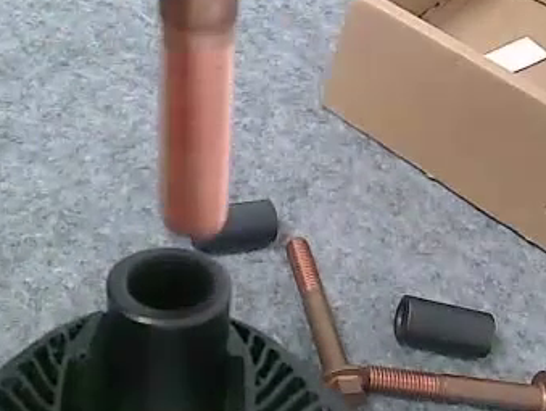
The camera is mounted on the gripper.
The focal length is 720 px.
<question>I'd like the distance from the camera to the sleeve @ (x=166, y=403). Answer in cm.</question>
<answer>Approx. 11.9 centimeters.</answer>
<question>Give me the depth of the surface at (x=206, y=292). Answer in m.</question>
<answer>Approx. 0.122 meters.</answer>
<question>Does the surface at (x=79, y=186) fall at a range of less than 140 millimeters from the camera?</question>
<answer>Nope.</answer>
